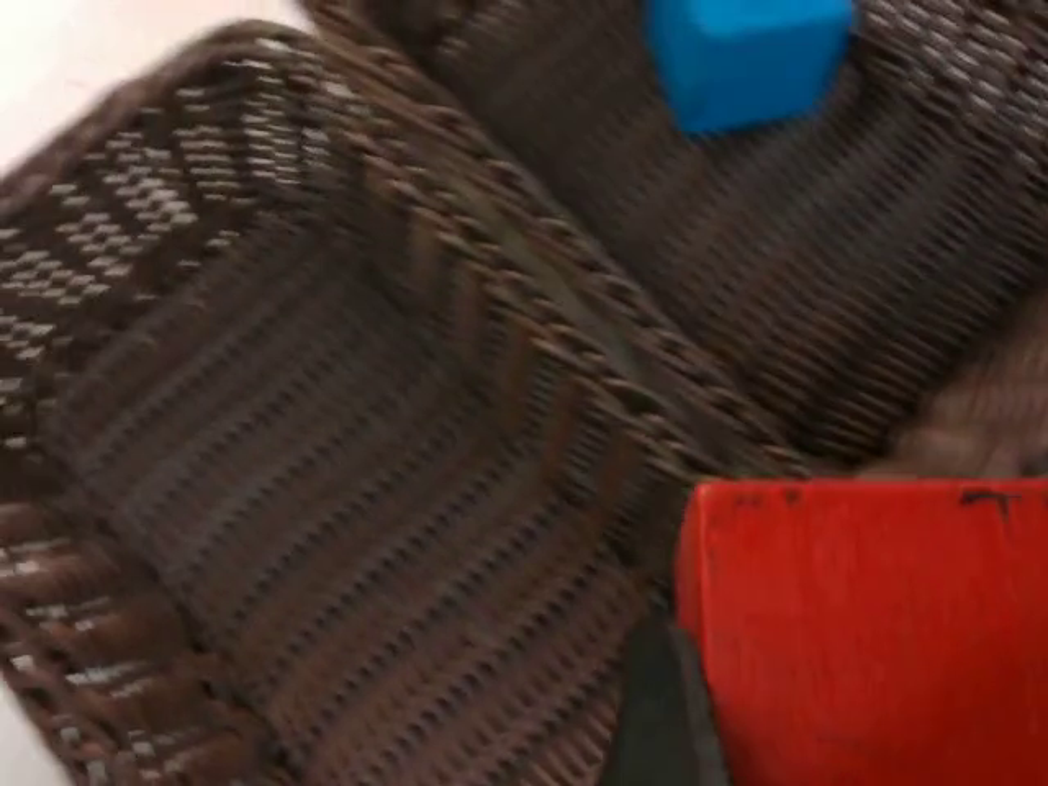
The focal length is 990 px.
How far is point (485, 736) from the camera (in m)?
0.309
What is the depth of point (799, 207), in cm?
35.1
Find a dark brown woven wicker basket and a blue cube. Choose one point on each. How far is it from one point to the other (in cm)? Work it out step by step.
Dark brown woven wicker basket: at (835, 252), depth ≈ 34.5 cm
Blue cube: at (740, 64), depth ≈ 32.4 cm
Difference across the image ≈ 6.8 cm
Depth difference = 34.5 - 32.4 = 2.1 cm
Total distance = √(difference across the image² + depth difference²) = √(6.8² + 2.1²) = 7.1 cm
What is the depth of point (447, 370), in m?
0.344
